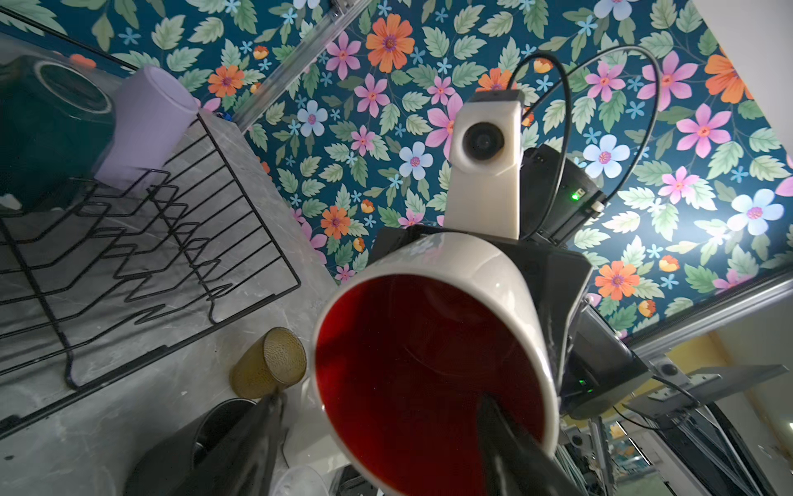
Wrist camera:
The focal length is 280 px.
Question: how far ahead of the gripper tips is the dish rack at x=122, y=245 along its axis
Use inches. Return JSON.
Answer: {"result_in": 9.1}

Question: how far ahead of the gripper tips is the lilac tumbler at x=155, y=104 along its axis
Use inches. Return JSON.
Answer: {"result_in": 11.2}

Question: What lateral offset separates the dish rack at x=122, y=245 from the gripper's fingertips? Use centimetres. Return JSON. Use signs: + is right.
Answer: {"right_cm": -29.4}

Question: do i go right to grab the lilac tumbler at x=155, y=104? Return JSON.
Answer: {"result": false}

